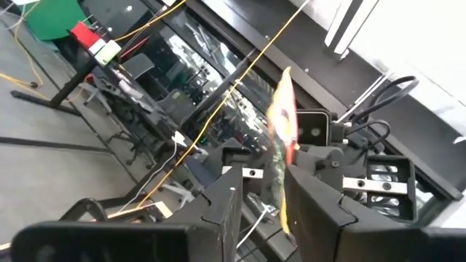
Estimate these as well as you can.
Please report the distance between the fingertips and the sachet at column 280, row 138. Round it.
1 inch
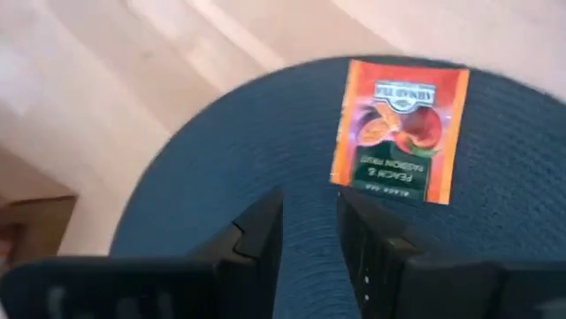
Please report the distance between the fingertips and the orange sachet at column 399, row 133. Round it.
4 inches
